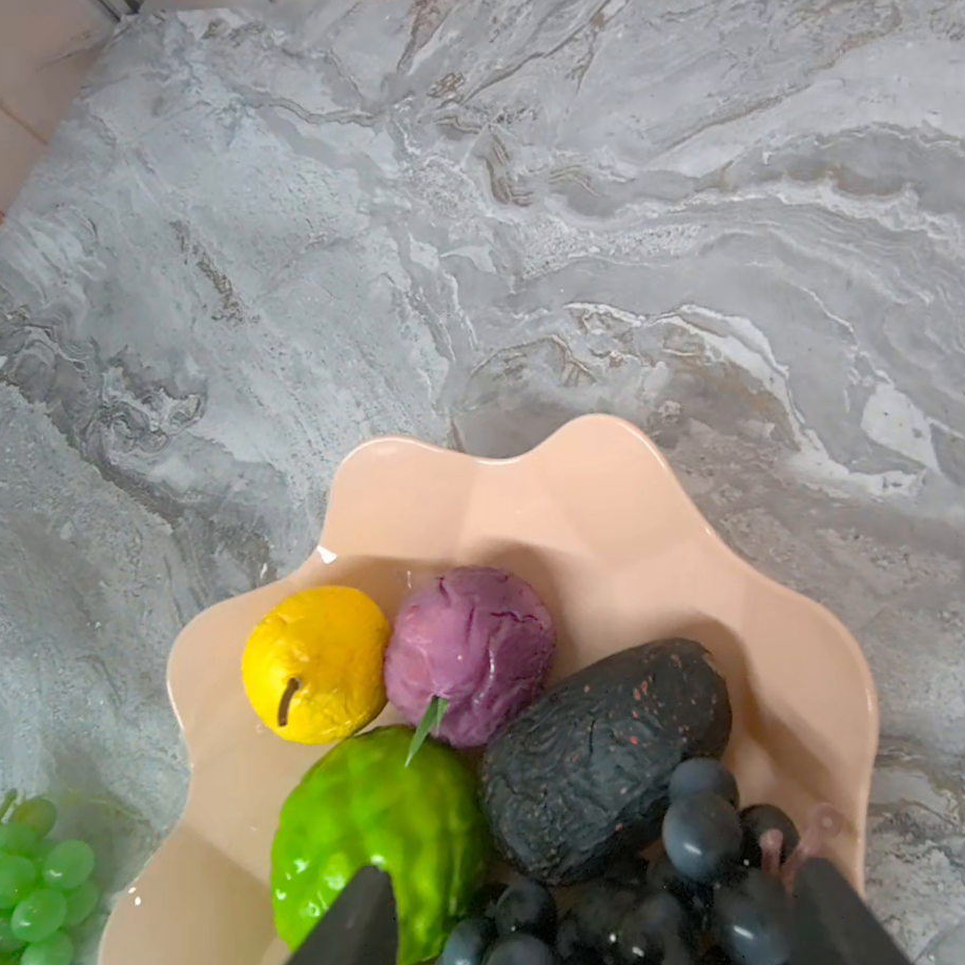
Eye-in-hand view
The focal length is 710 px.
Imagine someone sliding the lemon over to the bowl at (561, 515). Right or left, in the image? Right.
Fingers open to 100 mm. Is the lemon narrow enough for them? Yes.
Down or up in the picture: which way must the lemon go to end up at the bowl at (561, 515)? Up.
